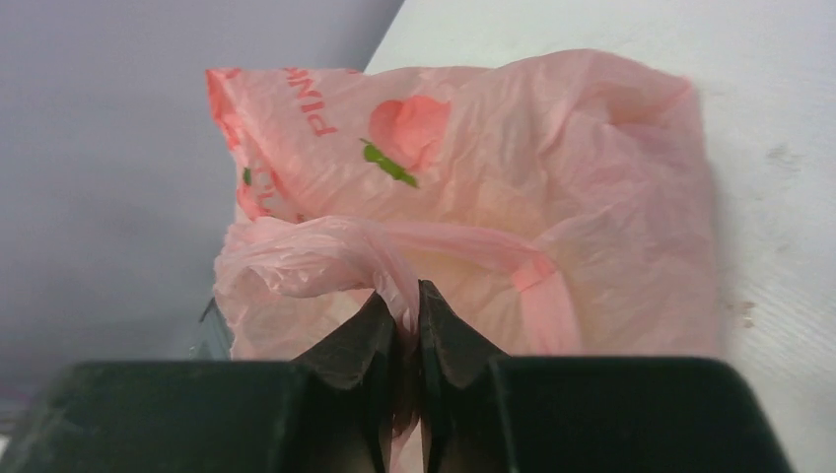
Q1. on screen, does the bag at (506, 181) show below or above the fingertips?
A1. above

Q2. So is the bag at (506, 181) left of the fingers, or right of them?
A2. right

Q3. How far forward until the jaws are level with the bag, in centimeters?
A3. 8.6

